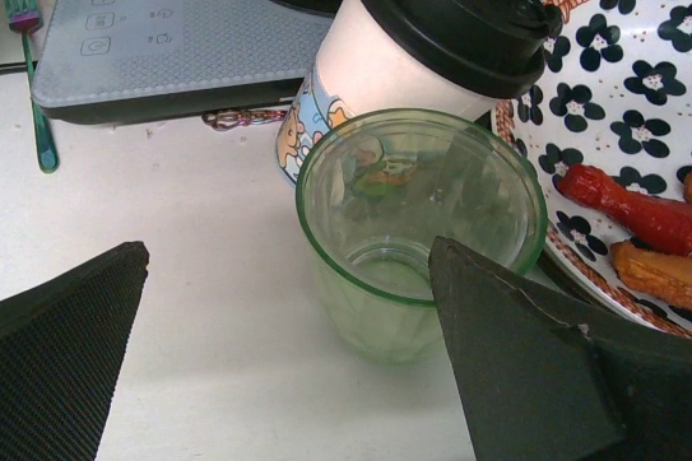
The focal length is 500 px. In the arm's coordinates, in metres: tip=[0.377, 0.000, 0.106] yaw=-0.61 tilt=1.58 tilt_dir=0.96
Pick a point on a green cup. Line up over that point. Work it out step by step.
Green cup: at (399, 178)
Spot straight below the gripper: (289, 374)
Error right in the image ≈ 0.051 m
Error up in the image ≈ 0.063 m
Image right, in the arm's axes = (cos(yaw), sin(yaw)) = (cos(-0.61), sin(-0.61)) = (0.820, -0.573)
Image up, in the arm's axes = (-sin(yaw), cos(yaw)) = (0.573, 0.820)
Move = error right · image right + error up · image up = 0.051 · (0.820, -0.573) + 0.063 · (0.573, 0.820) = (0.078, 0.022) m
Goal = tip + move = (0.377, 0.000) + (0.078, 0.022) = (0.455, 0.022) m
Distance to move = √(0.078² + 0.022²) = 0.081 m
Lined up already (within 0.02 m)? 0.081 ≥ 0.02, so no
